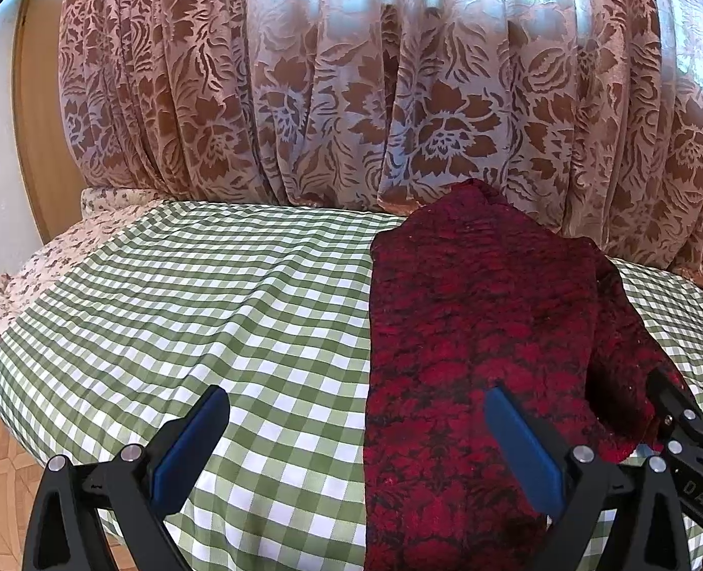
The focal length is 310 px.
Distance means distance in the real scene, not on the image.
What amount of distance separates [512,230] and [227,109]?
534mm

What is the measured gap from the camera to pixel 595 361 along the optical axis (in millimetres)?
184

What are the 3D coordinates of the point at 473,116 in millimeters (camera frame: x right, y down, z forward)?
(198, -281, 427)

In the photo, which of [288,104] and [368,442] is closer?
[368,442]

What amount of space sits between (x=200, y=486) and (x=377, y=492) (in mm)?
123

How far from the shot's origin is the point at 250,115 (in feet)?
1.64

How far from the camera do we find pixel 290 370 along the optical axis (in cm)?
25.8

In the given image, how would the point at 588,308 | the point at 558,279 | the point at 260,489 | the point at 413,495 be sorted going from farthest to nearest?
the point at 558,279
the point at 588,308
the point at 260,489
the point at 413,495

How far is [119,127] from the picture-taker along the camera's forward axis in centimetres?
53.9

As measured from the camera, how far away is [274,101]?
17.42 inches

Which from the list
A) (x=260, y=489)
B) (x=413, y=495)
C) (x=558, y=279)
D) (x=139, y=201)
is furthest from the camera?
(x=139, y=201)

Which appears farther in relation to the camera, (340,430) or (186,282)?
(186,282)

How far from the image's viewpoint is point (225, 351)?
265 millimetres

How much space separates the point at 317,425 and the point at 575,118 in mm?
594

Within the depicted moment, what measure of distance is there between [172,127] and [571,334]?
736 mm

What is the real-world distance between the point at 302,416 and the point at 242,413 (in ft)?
0.15

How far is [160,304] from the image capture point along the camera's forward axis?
0.35 metres

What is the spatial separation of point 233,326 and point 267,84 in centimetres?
39.4

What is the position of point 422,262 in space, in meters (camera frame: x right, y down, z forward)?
(0.077, -0.026, 0.333)

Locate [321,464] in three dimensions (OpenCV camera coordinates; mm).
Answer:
(-21, 121, 186)

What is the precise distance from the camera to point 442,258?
33.3 cm

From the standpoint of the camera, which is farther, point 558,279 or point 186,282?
point 186,282

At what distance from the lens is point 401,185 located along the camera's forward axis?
21.98 inches
